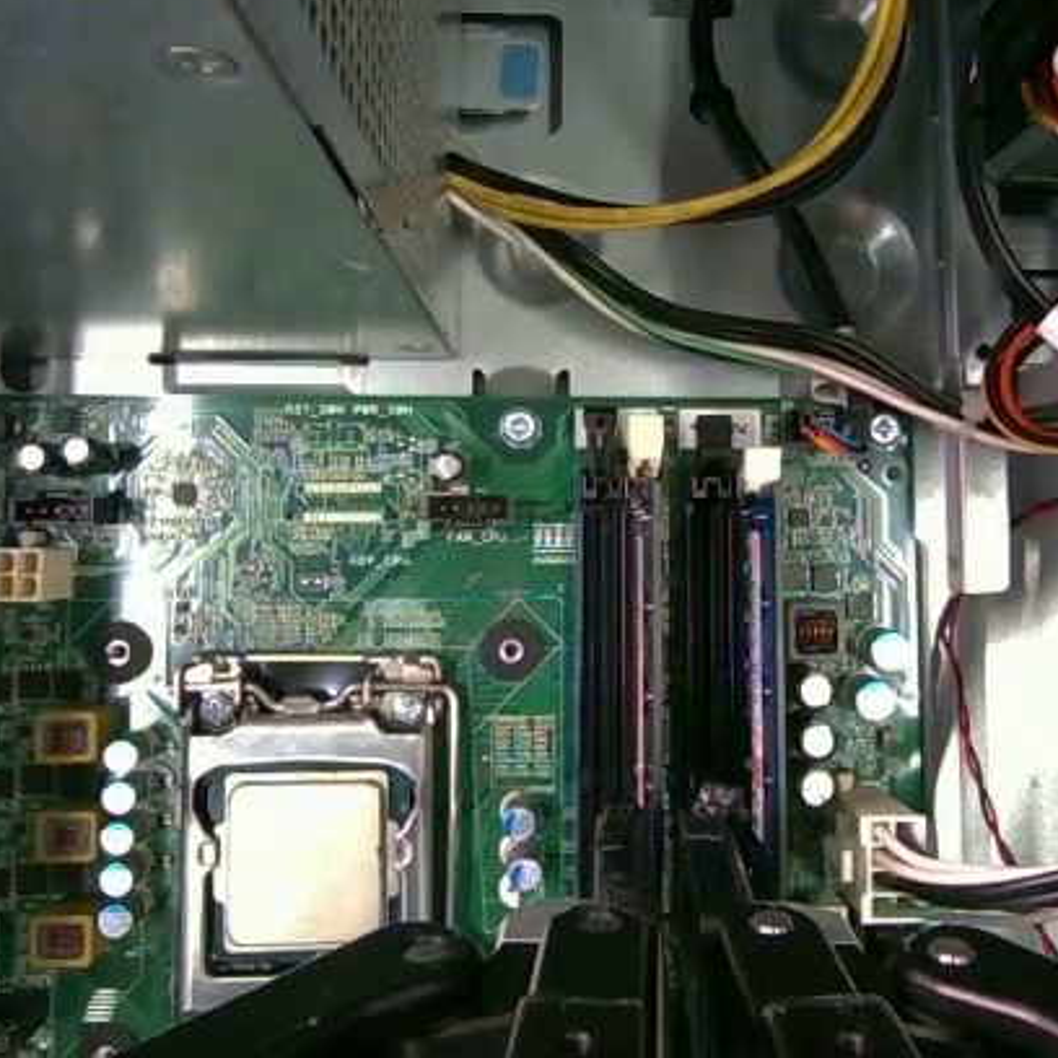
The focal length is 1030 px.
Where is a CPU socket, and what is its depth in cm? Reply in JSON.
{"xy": [322, 823], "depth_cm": 19.0}
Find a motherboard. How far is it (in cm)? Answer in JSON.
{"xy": [177, 693], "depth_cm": 19.2}
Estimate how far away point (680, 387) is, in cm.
21.2
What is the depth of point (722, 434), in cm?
19.9
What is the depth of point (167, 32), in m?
0.071
